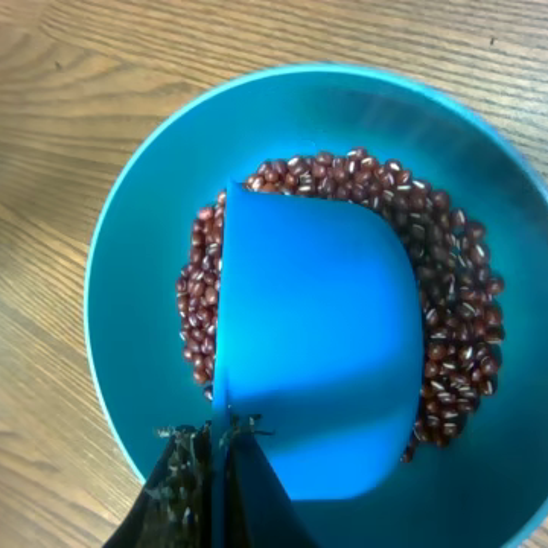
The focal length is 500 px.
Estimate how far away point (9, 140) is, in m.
0.361
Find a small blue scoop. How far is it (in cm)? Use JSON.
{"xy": [318, 334], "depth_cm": 10.0}
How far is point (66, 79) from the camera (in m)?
0.331
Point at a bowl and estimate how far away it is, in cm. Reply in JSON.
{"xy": [475, 493], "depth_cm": 15.8}
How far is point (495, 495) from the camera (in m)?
0.148
